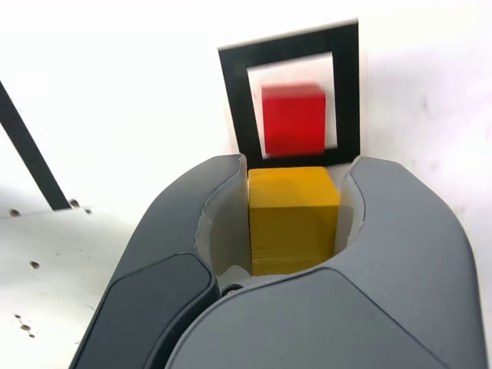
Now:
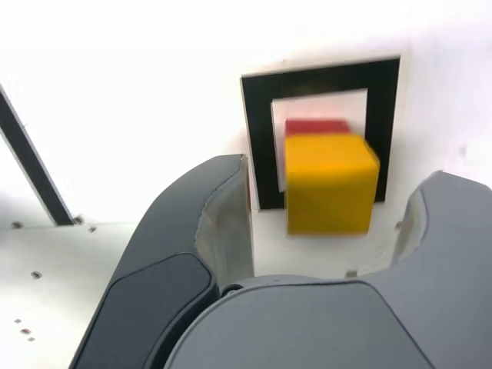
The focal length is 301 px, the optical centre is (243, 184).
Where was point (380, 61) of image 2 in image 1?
[341, 27]
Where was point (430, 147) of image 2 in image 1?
[394, 103]
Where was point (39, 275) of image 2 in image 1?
[37, 265]
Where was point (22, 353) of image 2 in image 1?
[23, 352]
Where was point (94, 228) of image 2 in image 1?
[91, 211]
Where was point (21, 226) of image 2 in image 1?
[17, 213]
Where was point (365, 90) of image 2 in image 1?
[330, 53]
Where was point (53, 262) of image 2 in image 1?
[51, 250]
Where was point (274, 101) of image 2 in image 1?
[250, 69]
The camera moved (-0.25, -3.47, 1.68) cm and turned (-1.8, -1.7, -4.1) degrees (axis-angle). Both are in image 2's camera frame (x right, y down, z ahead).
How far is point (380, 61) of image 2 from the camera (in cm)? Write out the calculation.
Same point in image 1: (341, 27)
Lens distortion: small
With the camera's turn undone = (341, 27) rotated by (1.8, 1.7, 4.1) degrees = (364, 21)
Shift in y = 21 - 61 = -40 px
Pixels from centre = 21 - 184 = -163 px
Depth = (focal length × move down - pixels from centre × move ahead) / shift = (301 × (-3.47) - (-163) × 1.68) / (-40) = (-1044.47 - (-273.84)) / (-40) = -770.63 / (-40) = 19.3 cm
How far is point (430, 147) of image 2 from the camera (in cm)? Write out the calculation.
Same point in image 1: (394, 103)
Lens distortion: small
With the camera's turn undone = (394, 103) rotated by (1.8, 1.7, 4.1) degrees = (413, 103)
Shift in y = 103 - 147 = -44 px
Pixels from centre = 103 - 184 = -81 px
Depth = (focal length × move down - pixels from centre × move ahead) / shift = (301 × (-3.47) - (-81) × 1.68) / (-44) = (-1044.47 - (-136.08)) / (-44) = -908.39 / (-44) = 20.6 cm
